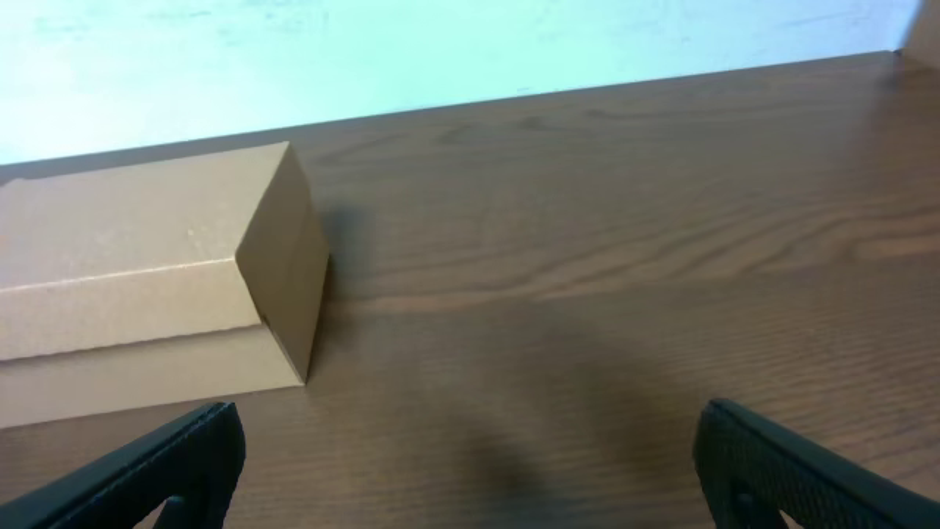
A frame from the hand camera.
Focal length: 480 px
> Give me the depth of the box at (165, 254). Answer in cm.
23 cm
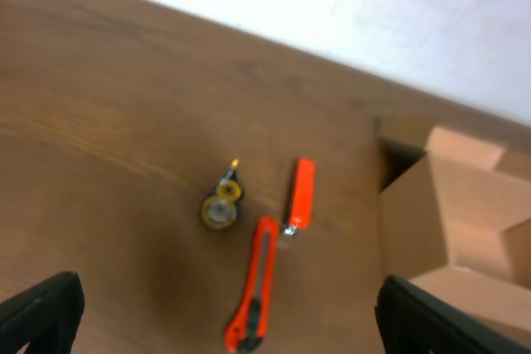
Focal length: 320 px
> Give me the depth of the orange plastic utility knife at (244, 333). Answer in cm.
30 cm
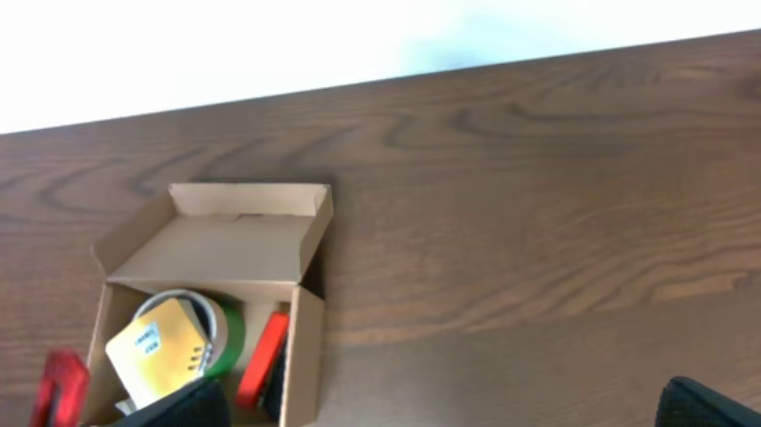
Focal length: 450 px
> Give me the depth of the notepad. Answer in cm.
42 cm
